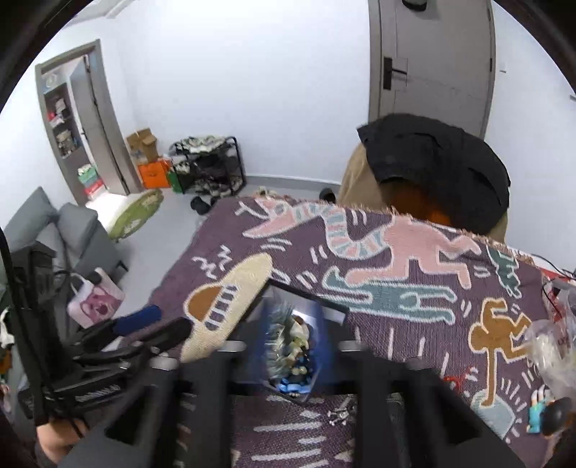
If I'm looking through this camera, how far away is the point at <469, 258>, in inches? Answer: 12.6 in
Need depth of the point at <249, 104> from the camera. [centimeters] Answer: 139.8 cm
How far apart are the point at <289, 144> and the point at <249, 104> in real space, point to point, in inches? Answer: 17.7 in
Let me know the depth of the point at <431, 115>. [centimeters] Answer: 107.0 cm
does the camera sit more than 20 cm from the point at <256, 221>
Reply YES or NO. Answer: YES
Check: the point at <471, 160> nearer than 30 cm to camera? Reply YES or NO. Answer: NO
